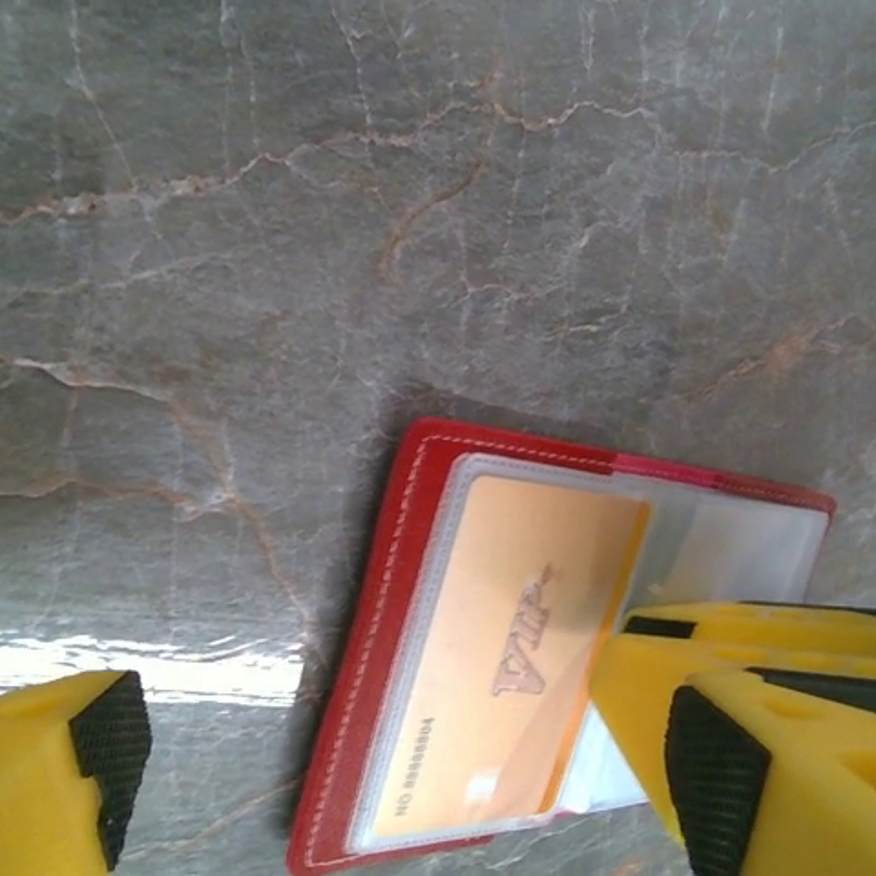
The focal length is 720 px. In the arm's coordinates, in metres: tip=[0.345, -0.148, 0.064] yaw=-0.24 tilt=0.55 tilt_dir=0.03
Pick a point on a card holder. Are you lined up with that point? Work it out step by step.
Card holder: pixel (462, 734)
Spot straight below the gripper: (268, 550)
Offset right in the image ≈ 0.039 m
Offset up in the image ≈ -0.052 m
Image right, in the arm's axes = (cos(yaw), sin(yaw)) = (cos(-0.24), sin(-0.24)) = (0.971, -0.238)
Image up, in the arm's axes = (-sin(yaw), cos(yaw)) = (0.238, 0.971)
Move = offset right * image right + offset up * image up = 0.039 * (0.971, -0.238) + (-0.052) * (0.238, 0.971) = (0.025, -0.060) m
New position = tip + move = (0.345, -0.148) + (0.025, -0.060) = (0.370, -0.208) m
Distance to move = sqrt(0.025^2 + (-0.060)^2) = 0.065 m
Lined up (within 0.02 m)? 0.065 >= 0.02, so no
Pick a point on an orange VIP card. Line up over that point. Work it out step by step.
Orange VIP card: pixel (535, 555)
Spot straight below the gripper: (268, 550)
Offset right in the image ≈ 0.058 m
Offset up in the image ≈ -0.013 m
Image right, in the arm's axes = (cos(yaw), sin(yaw)) = (cos(-0.24), sin(-0.24)) = (0.971, -0.238)
Image up, in the arm's axes = (-sin(yaw), cos(yaw)) = (0.238, 0.971)
Move = offset right * image right + offset up * image up = 0.058 * (0.971, -0.238) + (-0.013) * (0.238, 0.971) = (0.053, -0.026) m
New position = tip + move = (0.345, -0.148) + (0.053, -0.026) = (0.398, -0.174) m
Distance to move = sqrt(0.053^2 + (-0.026)^2) = 0.059 m
Lined up to begin with (within 0.02 m)? 0.059 >= 0.02, so no
